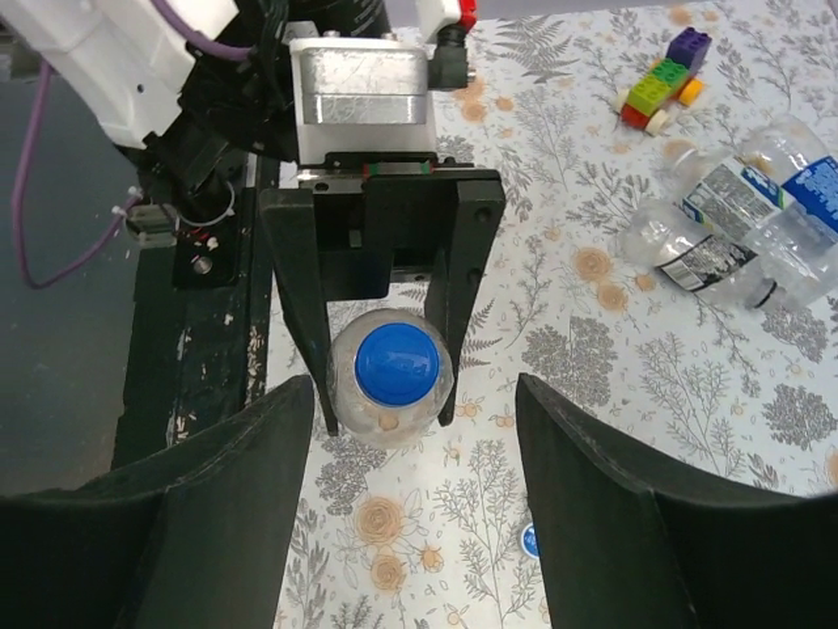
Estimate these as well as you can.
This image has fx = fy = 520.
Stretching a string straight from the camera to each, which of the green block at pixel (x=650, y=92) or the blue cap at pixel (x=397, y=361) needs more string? the green block
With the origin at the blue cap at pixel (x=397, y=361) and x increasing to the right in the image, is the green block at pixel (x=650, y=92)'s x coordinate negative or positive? positive
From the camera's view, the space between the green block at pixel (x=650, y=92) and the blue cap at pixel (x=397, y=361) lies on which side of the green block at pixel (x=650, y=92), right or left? left
